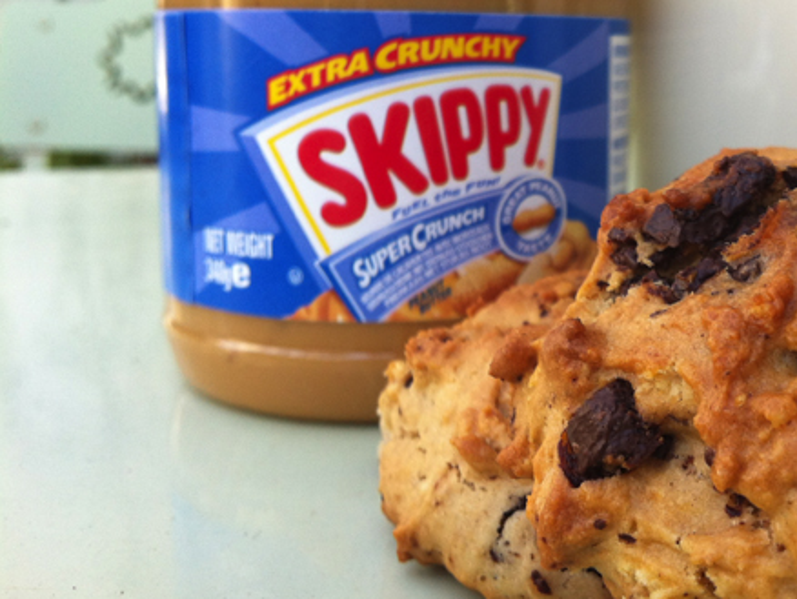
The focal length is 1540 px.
If I'm looking through this camera, how far away is the blue jar label at pixel (384, 157) (millimeters)? Number only.
Answer: 242
I'd like to know the distance between the blue jar label at pixel (384, 157) and the point at (39, 465). Use millimeters. Number only.
Answer: 75
For this image, determine the depth of the point at (235, 366). Use millimeters. Number only.
Answer: 260
